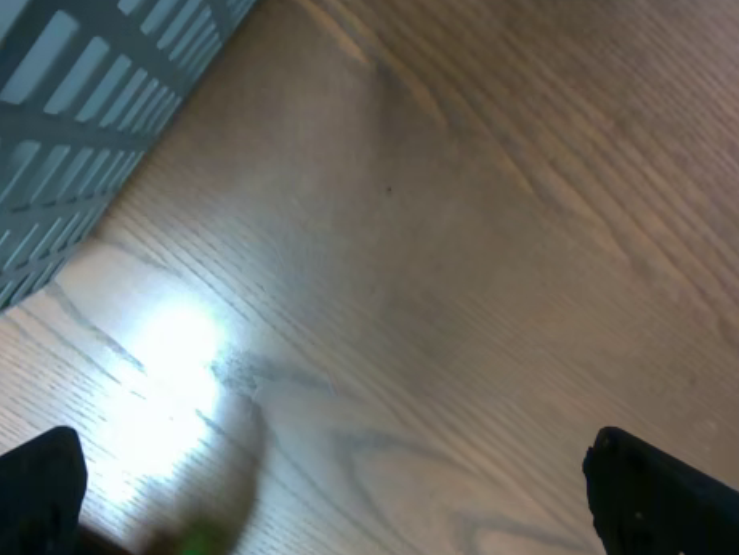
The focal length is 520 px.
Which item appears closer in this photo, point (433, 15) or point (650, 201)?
point (433, 15)

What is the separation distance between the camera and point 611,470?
3.47 inches

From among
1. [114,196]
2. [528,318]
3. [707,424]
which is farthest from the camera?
[707,424]

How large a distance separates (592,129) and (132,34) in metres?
0.296

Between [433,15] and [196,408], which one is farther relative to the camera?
[196,408]

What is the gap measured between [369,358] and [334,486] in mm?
99

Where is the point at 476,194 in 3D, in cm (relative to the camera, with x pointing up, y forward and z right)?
(5.5, 35.4, 7.1)

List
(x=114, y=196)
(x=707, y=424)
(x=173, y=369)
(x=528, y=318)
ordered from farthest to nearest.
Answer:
(x=707, y=424), (x=528, y=318), (x=173, y=369), (x=114, y=196)

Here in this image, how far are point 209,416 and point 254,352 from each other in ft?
0.185

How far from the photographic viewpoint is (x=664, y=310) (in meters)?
0.381

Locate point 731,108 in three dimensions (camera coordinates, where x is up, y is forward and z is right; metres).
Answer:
(0.113, 0.363, 0.241)

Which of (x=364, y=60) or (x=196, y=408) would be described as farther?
(x=196, y=408)

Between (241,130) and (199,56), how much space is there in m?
0.082

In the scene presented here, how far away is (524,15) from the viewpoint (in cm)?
33.9

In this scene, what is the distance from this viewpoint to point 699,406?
0.396 metres

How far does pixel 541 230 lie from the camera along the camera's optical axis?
362 mm

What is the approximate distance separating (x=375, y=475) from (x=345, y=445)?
3.3 centimetres

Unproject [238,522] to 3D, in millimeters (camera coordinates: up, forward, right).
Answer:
(-177, 371, -96)

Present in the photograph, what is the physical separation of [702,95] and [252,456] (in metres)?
0.393

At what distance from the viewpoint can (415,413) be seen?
373mm

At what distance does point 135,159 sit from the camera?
280 millimetres

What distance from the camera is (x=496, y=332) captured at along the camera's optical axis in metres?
0.370

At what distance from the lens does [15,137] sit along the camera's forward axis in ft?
0.444
